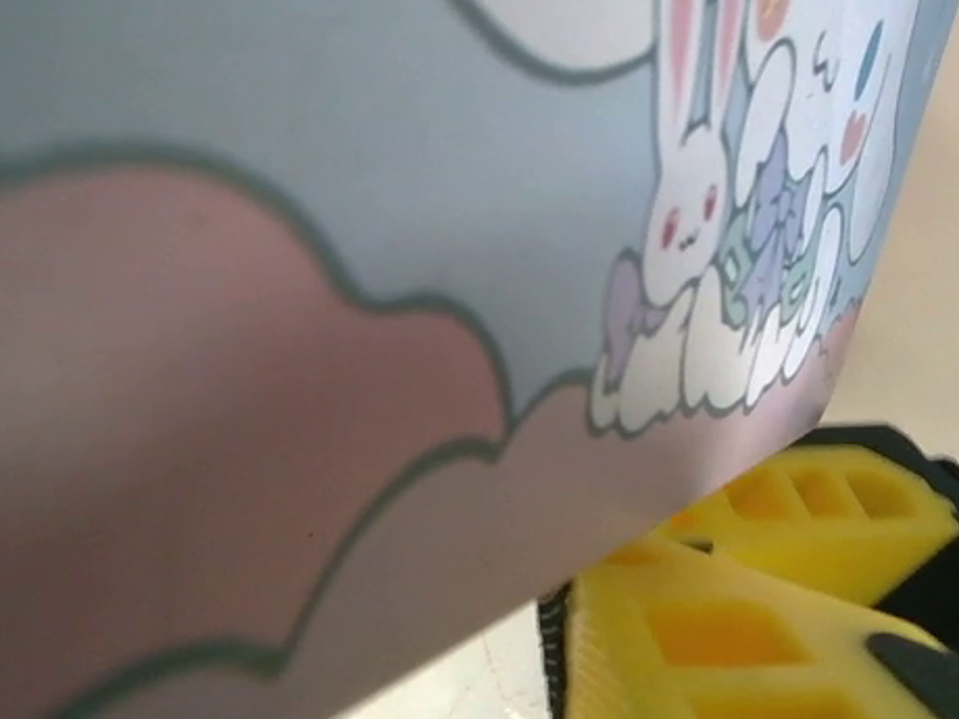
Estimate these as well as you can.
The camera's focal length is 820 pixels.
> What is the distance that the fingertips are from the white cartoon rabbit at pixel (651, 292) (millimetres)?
about 41 mm
